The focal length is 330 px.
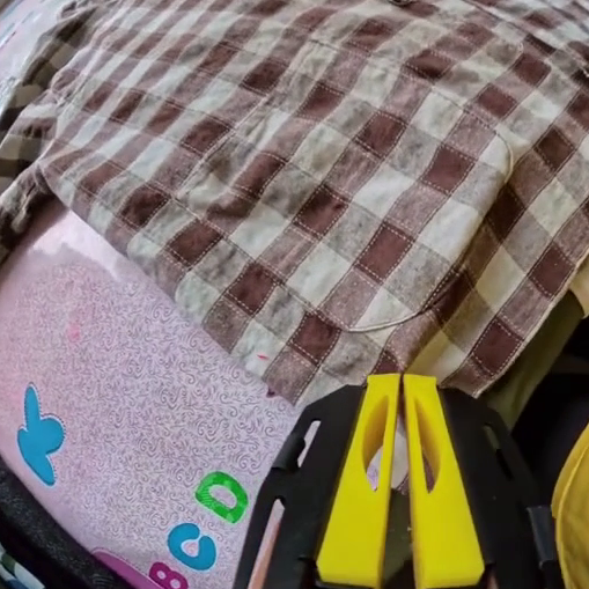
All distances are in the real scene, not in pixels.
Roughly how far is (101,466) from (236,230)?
0.782ft

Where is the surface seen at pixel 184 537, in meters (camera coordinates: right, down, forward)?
(-0.110, 0.194, 0.226)

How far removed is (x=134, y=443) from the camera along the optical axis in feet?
0.815

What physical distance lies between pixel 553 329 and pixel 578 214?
0.302 ft

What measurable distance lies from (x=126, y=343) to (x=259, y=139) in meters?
0.188

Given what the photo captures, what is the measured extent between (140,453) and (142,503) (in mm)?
48

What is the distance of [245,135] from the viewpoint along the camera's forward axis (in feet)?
0.822

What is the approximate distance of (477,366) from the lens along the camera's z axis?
0.602 ft

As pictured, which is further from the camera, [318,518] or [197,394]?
[197,394]

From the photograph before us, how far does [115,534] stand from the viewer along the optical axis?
243mm

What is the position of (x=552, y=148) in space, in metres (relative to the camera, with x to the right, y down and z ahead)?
(0.176, -0.124, 0.184)

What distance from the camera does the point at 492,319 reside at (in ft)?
0.610

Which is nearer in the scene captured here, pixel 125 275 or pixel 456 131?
pixel 456 131

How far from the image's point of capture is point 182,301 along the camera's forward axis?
0.757ft

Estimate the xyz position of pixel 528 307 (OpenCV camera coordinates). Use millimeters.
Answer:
(154, 1, 182)

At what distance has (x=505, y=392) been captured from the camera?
193mm

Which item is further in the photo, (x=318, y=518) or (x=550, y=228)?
(x=550, y=228)

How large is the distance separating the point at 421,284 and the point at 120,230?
0.223m

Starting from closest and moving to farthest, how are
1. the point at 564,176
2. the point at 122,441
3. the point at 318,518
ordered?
the point at 318,518
the point at 564,176
the point at 122,441

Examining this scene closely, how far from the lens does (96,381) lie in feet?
0.871

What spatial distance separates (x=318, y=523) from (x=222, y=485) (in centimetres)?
19.7

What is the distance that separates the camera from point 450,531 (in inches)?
2.03

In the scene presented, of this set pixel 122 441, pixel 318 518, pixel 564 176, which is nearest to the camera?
pixel 318 518
